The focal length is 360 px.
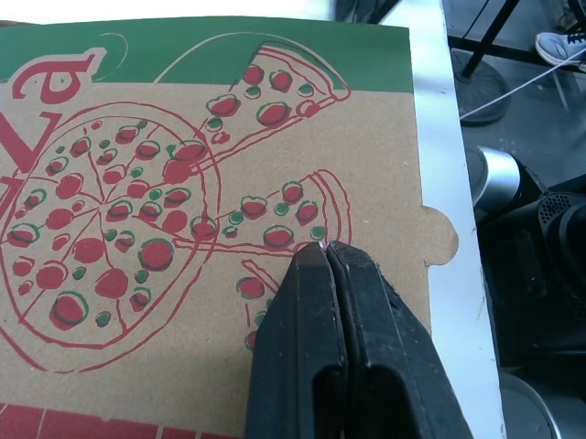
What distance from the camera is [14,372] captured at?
0.094 metres

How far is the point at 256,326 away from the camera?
3.46 inches

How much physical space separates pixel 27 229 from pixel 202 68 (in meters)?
0.084

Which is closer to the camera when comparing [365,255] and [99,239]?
[365,255]

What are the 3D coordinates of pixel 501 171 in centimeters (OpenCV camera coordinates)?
(18.9, -4.4, 33.4)

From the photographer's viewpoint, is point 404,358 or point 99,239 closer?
point 404,358

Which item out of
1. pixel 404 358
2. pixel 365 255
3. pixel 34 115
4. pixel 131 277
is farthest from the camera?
pixel 34 115

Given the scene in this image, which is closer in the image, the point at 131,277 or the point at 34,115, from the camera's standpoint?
the point at 131,277

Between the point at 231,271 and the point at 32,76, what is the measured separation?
0.133 m

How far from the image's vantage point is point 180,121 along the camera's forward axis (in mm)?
132

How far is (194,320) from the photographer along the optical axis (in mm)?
96

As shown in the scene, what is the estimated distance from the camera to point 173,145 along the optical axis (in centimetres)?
12.7

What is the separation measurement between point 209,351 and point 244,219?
0.039 meters

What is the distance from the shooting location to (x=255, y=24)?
150 millimetres

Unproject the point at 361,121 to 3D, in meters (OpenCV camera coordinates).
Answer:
(0.022, -0.034, 0.124)

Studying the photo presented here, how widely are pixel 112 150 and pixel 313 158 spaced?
7.2 centimetres

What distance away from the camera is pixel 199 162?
4.86 inches

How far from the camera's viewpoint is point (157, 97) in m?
0.138

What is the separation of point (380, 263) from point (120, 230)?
0.262 feet

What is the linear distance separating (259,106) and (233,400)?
0.095 m

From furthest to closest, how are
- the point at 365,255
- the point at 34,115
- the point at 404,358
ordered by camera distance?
the point at 34,115
the point at 365,255
the point at 404,358

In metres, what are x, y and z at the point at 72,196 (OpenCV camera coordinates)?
(-0.075, -0.008, 0.121)

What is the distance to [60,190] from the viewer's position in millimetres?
122
